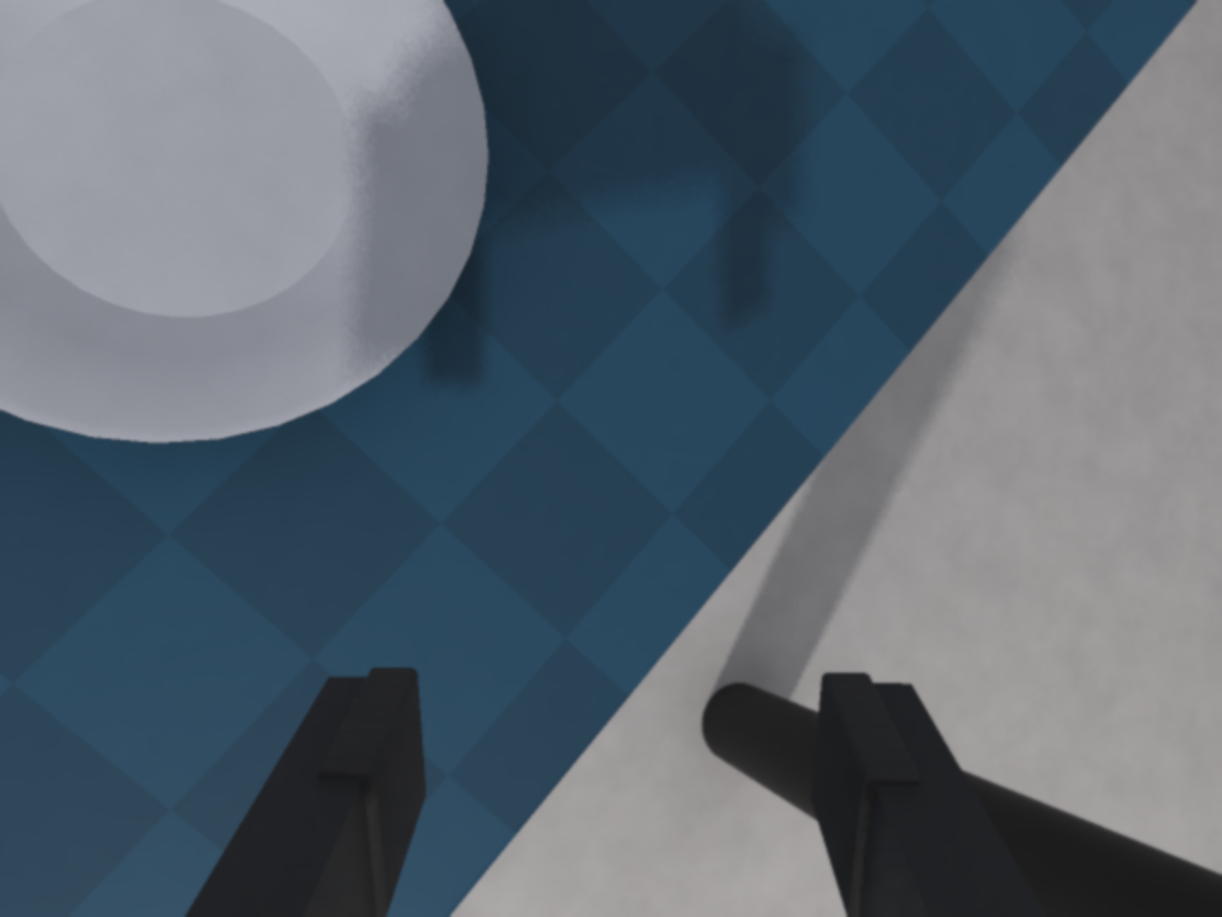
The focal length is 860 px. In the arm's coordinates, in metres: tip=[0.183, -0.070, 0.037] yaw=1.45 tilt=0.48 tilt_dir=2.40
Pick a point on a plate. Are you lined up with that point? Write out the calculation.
Plate: at (224, 204)
Going straight down, the gripper lands at: (515, 652)
Offset right in the picture ≈ -0.078 m
Offset up in the picture ≈ 0.116 m
Picture right, in the arm's axes = (cos(yaw), sin(yaw)) = (cos(1.45), sin(1.45)) = (0.121, 0.993)
Picture up, in the arm's axes = (-sin(yaw), cos(yaw)) = (-0.993, 0.121)
Move = offset right × picture right + offset up × picture up = -0.078 × (0.121, 0.993) + 0.116 × (-0.993, 0.121) = (-0.125, -0.063) m
New position = tip + move = (0.183, -0.070) + (-0.125, -0.063) = (0.058, -0.133) m
Distance to move = √((-0.125)² + (-0.063)²) = 0.140 m
Lined up (within 0.02 m)? 0.140 ≥ 0.02, so no
